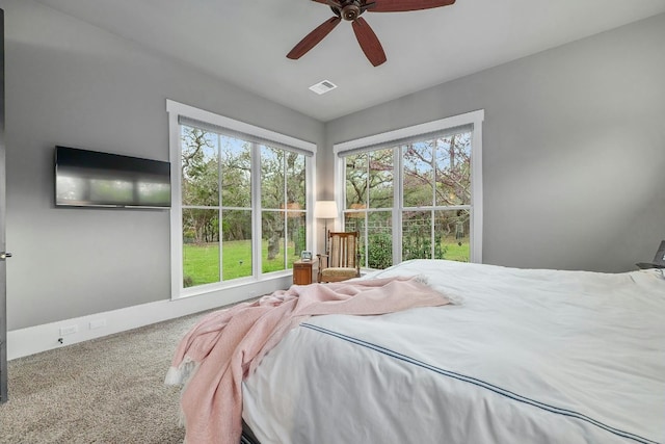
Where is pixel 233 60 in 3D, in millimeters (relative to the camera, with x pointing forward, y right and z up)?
(3199, -1135, 1842)

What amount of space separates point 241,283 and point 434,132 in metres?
3.38

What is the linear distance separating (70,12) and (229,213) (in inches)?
94.5

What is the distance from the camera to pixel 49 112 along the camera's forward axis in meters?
2.45

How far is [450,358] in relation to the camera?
81 centimetres

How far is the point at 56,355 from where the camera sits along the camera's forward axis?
2.34 metres

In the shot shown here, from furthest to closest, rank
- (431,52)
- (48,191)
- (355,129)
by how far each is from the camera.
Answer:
(355,129) > (431,52) > (48,191)

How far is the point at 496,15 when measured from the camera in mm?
2486

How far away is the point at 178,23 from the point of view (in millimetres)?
2613

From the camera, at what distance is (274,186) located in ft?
14.5

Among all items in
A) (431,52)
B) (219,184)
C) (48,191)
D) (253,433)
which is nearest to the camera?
(253,433)

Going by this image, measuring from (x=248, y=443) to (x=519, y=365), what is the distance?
3.12 ft

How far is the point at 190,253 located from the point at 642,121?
486 cm

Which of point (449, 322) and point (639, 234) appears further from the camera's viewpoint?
point (639, 234)

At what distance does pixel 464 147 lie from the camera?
3658mm

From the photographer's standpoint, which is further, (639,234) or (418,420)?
(639,234)

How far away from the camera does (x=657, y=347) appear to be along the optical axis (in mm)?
879

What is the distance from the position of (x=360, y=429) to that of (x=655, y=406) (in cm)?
67

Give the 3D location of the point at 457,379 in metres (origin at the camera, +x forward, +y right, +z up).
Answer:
(0.72, 0.32, -0.40)

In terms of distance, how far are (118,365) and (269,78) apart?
3378 millimetres

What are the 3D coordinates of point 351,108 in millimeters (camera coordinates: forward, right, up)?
(4539, 312, 1838)

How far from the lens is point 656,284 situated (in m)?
1.54

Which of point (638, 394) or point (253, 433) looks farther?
point (253, 433)
